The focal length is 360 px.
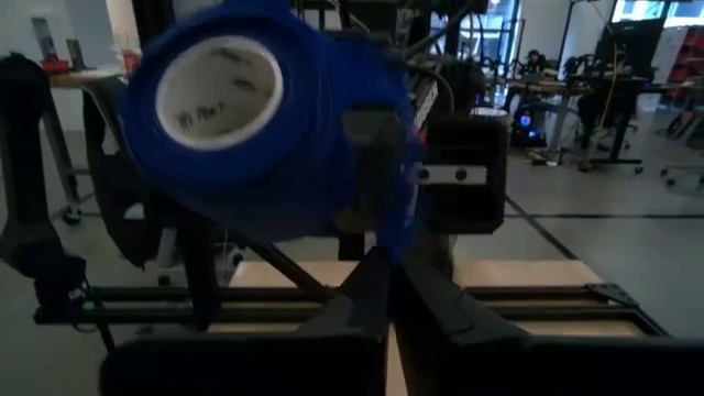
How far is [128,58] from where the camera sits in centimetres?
223.7

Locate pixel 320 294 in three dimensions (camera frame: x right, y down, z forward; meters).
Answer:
(-0.056, 0.157, 0.592)

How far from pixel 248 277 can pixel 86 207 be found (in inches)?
104.93

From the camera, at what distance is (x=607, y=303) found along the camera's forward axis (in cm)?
63.7

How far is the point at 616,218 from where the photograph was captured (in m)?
2.923

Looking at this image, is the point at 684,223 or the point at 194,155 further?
the point at 684,223

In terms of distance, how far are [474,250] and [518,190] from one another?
4.426 feet

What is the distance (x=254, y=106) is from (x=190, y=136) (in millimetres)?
17

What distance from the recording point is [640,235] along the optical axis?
265.2 centimetres

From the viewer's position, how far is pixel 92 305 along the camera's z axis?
603 millimetres

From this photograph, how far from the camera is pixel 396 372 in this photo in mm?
514

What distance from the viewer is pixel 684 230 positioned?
273.3 cm

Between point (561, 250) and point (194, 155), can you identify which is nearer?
point (194, 155)

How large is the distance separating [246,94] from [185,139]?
19 mm

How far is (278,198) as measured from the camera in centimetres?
8.7

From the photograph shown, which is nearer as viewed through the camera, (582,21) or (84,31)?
(84,31)

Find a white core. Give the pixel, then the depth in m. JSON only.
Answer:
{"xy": [220, 94], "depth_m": 0.089}

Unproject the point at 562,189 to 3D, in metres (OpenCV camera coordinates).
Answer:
(2.039, -0.098, 3.472)
